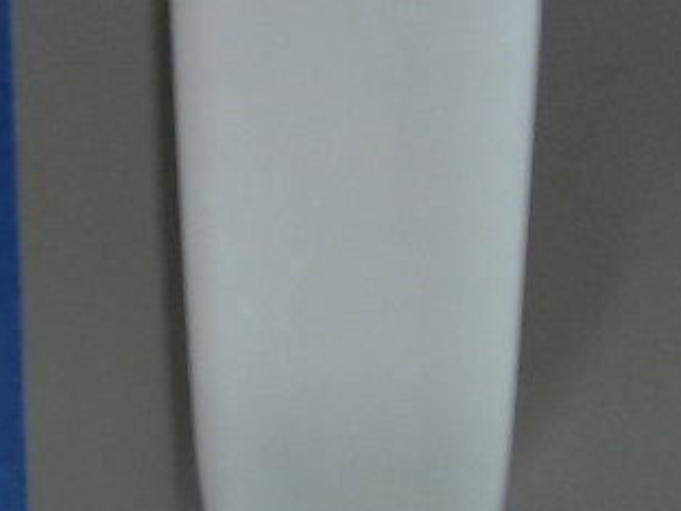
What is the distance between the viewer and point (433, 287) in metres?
0.138

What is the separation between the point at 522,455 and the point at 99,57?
0.340 ft

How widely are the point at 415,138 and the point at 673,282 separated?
0.070 meters

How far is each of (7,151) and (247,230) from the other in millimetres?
58

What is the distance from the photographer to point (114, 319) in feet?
0.585

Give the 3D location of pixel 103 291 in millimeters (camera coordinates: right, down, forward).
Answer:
(-42, 6, 177)

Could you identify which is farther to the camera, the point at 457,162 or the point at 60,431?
the point at 60,431

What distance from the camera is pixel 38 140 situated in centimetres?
17.0

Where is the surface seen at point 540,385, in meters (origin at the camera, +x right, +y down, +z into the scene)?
(0.036, 0.023, 0.185)

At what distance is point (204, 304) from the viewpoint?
0.142 metres

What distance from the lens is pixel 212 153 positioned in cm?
13.7

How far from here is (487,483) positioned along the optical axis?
14.6 cm

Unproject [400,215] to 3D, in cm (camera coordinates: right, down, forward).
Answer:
(0.8, -0.5, 13.6)

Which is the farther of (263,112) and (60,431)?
(60,431)

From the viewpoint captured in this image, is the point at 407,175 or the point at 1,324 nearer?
the point at 407,175

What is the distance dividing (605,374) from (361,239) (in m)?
0.070

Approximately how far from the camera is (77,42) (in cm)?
16.6

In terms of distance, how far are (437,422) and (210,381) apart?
1.27 inches

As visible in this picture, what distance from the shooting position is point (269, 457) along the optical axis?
14.0cm

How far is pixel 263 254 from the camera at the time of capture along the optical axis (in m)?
0.137

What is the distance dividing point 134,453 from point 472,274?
0.079 m
